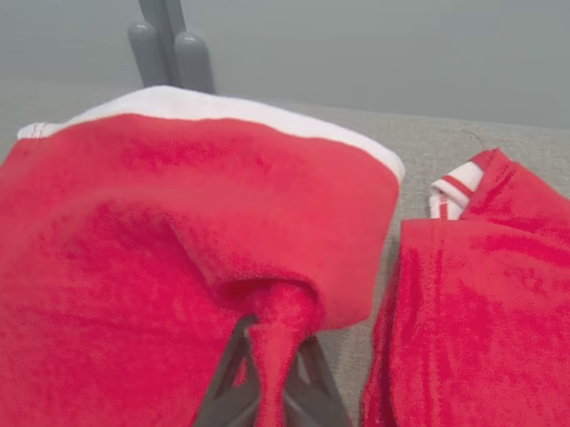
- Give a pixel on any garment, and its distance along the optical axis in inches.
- (115, 304), 4.7 inches
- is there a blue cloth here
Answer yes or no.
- no
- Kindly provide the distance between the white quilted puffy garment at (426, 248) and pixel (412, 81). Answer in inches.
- not in view
